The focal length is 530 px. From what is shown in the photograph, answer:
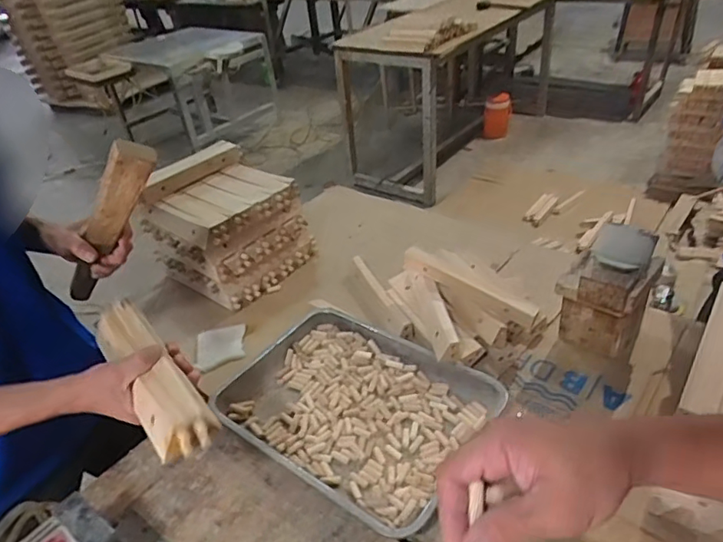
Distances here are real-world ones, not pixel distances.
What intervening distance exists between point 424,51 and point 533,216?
0.949 metres

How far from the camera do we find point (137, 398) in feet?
1.940

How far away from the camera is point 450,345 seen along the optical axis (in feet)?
2.679

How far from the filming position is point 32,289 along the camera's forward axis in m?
0.769

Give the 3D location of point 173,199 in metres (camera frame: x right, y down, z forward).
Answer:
(-0.387, -0.146, 1.085)

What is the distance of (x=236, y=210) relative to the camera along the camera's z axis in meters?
1.035

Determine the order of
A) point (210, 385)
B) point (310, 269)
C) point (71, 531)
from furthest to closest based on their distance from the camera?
point (310, 269) → point (210, 385) → point (71, 531)

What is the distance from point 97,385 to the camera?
0.592 meters

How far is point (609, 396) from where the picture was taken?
2.693ft

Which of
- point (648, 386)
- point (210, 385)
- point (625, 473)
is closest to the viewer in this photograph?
point (625, 473)

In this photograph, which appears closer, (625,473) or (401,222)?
(625,473)

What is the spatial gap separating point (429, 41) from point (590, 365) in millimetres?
1817

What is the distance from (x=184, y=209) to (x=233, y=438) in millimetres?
488

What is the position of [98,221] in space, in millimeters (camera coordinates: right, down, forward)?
(-360, -68, 724)

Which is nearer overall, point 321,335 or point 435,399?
point 435,399

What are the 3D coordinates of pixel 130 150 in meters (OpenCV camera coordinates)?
(-0.282, -0.147, 0.646)

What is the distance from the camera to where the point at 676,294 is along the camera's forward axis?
1924 mm

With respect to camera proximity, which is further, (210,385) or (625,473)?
(210,385)

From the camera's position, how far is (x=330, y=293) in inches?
45.52

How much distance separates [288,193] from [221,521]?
63.0 centimetres

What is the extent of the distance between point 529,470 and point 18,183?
0.826 metres

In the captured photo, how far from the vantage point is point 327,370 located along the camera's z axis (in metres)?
0.902

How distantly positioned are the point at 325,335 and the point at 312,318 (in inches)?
1.59
